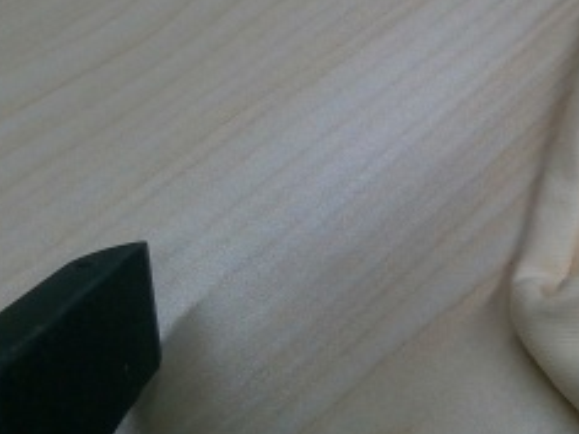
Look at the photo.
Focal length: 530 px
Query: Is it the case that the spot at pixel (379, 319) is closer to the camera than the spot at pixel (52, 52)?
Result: Yes.
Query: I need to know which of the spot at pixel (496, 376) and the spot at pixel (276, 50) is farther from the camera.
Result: The spot at pixel (276, 50).
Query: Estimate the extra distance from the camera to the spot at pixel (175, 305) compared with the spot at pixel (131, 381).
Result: About 1.0in.
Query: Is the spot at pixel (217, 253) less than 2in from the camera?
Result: No.
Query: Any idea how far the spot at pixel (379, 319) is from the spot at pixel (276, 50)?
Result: About 2.9in.
